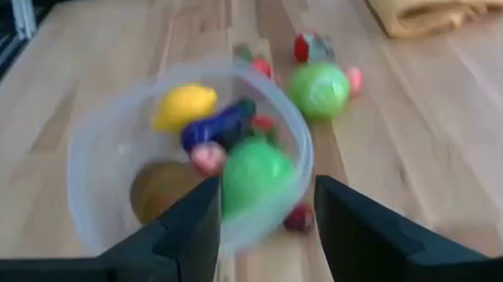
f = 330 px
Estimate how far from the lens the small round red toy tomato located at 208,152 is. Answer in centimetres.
22.8 cm

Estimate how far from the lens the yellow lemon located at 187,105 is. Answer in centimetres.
27.6 cm

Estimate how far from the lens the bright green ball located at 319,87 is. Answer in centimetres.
26.8 cm

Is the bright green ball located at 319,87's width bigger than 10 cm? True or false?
false

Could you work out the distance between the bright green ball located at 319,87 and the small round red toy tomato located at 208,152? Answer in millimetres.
107 mm

